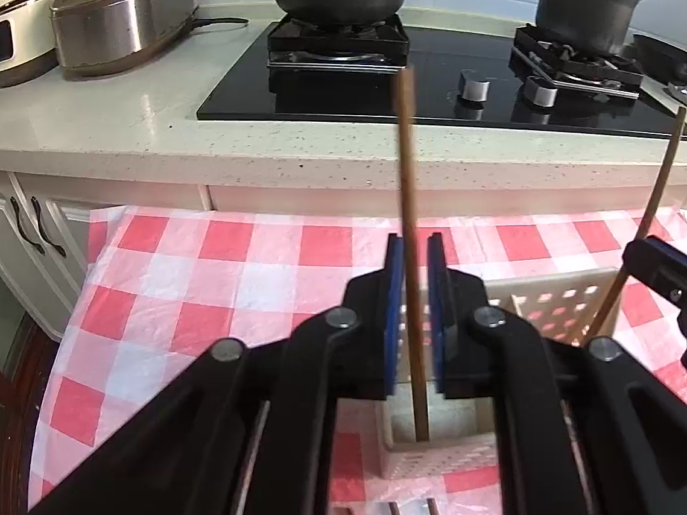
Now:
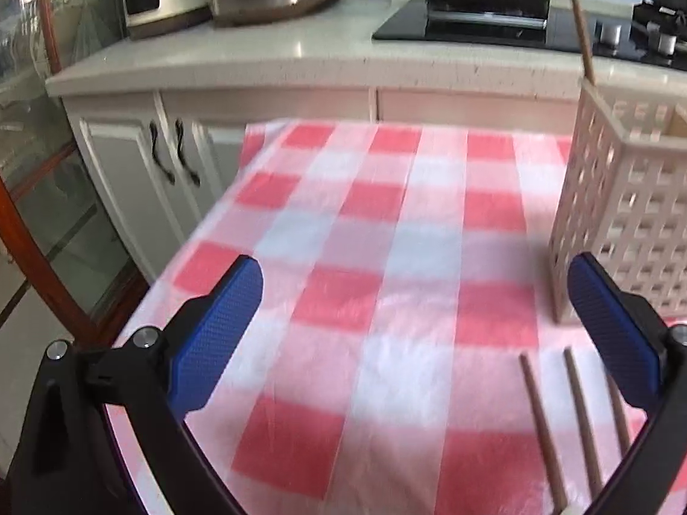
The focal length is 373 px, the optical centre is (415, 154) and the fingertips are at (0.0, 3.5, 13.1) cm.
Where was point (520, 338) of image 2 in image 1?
[347, 491]
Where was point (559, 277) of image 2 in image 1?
[383, 430]
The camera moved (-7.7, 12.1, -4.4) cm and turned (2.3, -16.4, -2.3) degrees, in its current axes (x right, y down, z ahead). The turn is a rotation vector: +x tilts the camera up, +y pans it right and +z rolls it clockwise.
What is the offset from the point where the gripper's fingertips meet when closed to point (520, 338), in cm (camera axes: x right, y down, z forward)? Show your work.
Match in image 1: (347, 491)
Lens distortion: too large to triangulate
Estimated depth ≈ 22.0 cm
Right of the camera ≈ 7.0 cm
Down from the camera ≈ 12.2 cm
Offset = (right, down, depth) - fingertips = (7.0, 12.2, 22.0) - (0.0, 3.5, 13.1) = (7.0, 8.7, 8.9) cm
Is that point where the fingertips would close? no
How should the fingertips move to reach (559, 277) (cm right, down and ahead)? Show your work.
Match in image 1: (383, 430)
Lens distortion: too large to triangulate
Estimated depth ≈ 23.8 cm
Right of the camera ≈ 10.1 cm
Down from the camera ≈ 8.6 cm
Offset = (right, down, depth) - fingertips = (10.1, 8.6, 23.8) - (0.0, 3.5, 13.1) = (10.1, 5.1, 10.7) cm
Is that point where the fingertips would close? no
